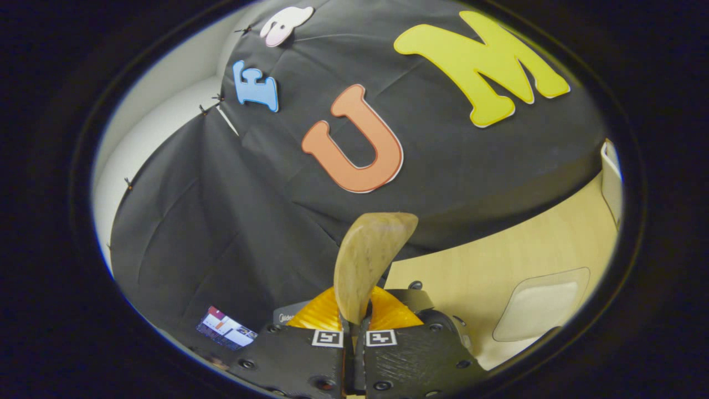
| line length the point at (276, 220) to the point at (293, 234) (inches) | 4.5 |
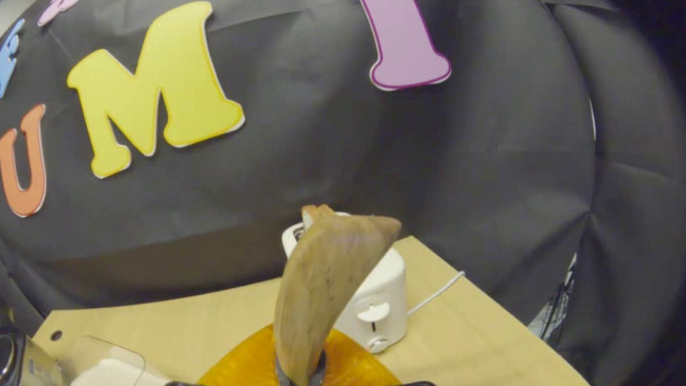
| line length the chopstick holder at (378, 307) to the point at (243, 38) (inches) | 19.3 |
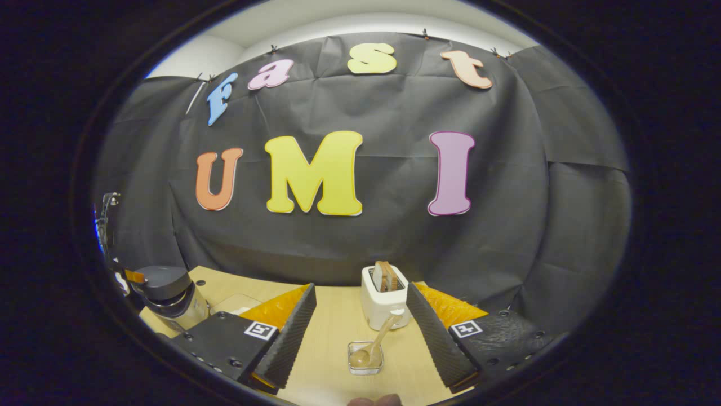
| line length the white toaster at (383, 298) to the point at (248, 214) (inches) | 23.4 |
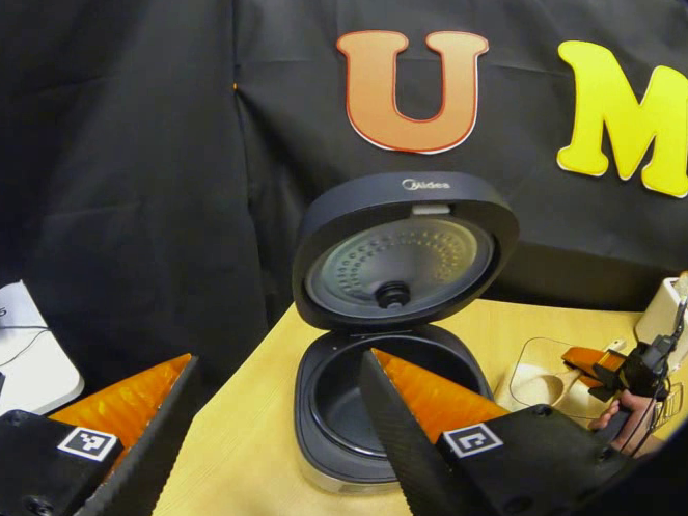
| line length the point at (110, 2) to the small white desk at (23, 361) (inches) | 35.5 |
